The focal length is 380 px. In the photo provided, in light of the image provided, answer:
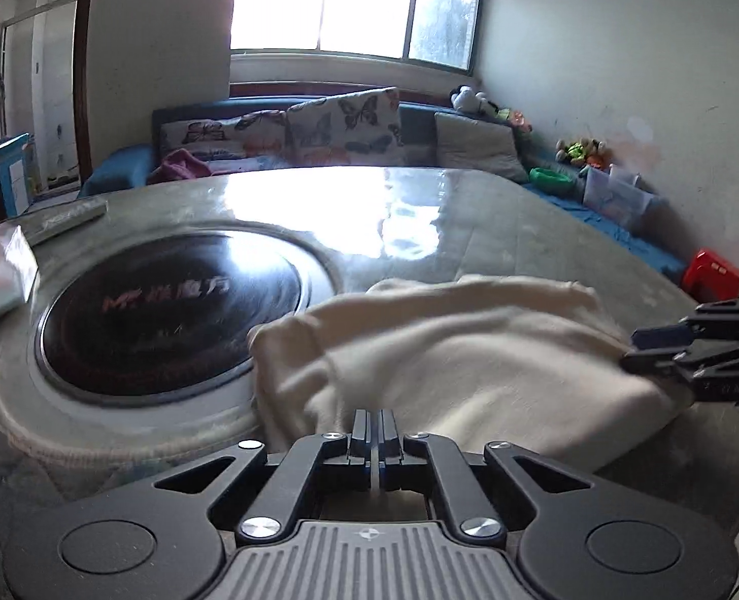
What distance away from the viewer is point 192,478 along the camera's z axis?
7.6 cm

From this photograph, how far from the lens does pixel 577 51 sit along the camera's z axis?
181.1 centimetres

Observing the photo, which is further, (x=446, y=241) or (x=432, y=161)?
(x=432, y=161)

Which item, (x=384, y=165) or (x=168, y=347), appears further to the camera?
(x=384, y=165)

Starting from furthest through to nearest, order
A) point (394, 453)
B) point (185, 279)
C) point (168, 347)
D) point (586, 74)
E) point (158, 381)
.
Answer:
1. point (586, 74)
2. point (185, 279)
3. point (168, 347)
4. point (158, 381)
5. point (394, 453)

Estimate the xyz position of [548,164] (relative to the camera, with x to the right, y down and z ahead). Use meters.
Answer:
(1.141, -0.890, 2.122)

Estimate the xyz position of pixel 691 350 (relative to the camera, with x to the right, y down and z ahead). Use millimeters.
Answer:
(204, 27, 173)

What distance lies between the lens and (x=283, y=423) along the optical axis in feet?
0.528

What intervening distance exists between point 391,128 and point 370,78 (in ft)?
2.994

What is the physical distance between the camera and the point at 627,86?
1.585 metres

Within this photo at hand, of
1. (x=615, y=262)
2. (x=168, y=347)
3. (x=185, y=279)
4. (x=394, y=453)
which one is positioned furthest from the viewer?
(x=615, y=262)

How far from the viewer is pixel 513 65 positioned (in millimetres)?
2351

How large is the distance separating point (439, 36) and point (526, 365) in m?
3.241

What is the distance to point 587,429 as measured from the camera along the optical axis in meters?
0.159

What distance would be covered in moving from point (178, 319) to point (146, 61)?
1.894 metres

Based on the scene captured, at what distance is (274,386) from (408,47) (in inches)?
121.67

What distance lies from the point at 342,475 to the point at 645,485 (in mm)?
188

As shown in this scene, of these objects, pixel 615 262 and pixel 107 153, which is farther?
pixel 107 153

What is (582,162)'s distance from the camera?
1930 mm

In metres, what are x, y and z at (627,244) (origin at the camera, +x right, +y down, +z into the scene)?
(1.194, -0.282, 1.452)

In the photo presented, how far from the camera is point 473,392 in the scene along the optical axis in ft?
0.592

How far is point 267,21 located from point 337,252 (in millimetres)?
2621

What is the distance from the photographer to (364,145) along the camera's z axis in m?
1.826
